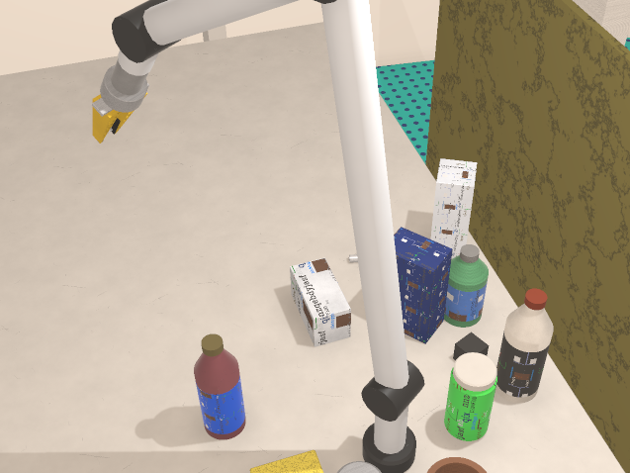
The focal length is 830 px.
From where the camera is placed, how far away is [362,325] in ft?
4.623

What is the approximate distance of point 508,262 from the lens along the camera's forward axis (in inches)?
86.07

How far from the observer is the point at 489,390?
115.8 centimetres

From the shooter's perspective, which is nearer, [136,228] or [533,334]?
[533,334]

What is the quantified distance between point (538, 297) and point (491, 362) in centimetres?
11.4

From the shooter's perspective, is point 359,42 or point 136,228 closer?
point 359,42

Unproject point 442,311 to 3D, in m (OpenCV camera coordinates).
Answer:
(0.213, 0.125, 1.383)

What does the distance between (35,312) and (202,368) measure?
44.4 cm

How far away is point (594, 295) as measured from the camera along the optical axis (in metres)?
1.789

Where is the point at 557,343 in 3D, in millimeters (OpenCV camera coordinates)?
(589, 261, 2012)

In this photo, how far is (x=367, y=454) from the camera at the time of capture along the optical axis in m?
1.188

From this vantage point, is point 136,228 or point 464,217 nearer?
point 464,217

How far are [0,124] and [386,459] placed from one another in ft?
3.984

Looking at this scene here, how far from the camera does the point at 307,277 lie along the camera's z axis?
4.578 feet

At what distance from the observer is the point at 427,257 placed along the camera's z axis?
128.2cm

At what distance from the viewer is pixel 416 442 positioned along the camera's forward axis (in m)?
1.236

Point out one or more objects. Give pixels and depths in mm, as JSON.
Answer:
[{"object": "box", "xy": [320, 302], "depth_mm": 1353}, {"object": "bottle", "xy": [466, 288], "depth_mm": 1336}, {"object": "jar", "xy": [470, 396], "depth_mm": 1157}]

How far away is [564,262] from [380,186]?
3.670ft
